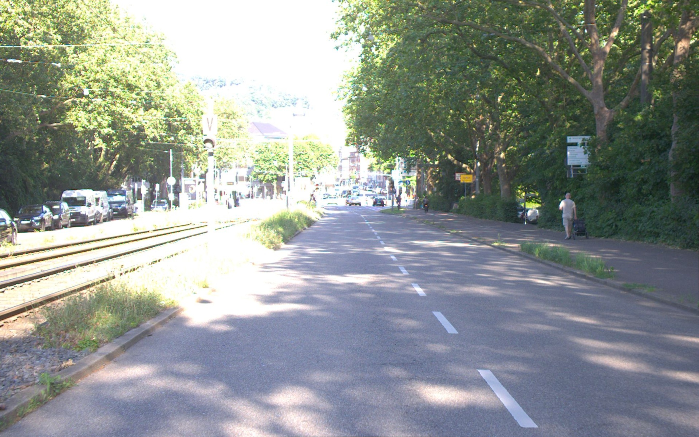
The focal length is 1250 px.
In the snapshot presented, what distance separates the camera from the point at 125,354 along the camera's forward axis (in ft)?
39.7

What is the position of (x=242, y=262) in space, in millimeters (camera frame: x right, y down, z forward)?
(-2196, 1006, 26236)

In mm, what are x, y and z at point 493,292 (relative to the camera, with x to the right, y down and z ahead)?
(2566, 1373, 21890)

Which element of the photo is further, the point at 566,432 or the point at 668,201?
the point at 668,201

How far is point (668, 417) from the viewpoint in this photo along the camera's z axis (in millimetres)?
9220

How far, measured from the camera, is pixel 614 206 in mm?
45495

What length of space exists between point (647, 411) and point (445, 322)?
6896 mm

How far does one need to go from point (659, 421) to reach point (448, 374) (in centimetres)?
276

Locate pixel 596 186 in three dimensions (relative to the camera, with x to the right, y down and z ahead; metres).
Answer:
(9.93, -1.09, 49.65)

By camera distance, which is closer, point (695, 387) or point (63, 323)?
point (695, 387)

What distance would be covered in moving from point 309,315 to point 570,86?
40.6m

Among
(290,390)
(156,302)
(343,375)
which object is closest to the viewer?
(290,390)

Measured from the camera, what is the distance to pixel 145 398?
32.2 feet

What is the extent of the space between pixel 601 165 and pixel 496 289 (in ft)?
78.8

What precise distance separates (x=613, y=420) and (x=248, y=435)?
2.68 metres

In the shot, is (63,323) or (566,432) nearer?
(566,432)

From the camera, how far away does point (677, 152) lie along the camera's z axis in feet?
126

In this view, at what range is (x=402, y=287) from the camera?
22.9m

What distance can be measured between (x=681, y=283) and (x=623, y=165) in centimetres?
2105

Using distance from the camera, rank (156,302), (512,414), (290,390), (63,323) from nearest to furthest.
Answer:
(512,414), (290,390), (63,323), (156,302)

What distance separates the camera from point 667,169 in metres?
37.4

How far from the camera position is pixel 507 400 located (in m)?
9.87

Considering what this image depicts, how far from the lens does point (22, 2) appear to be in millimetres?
53937
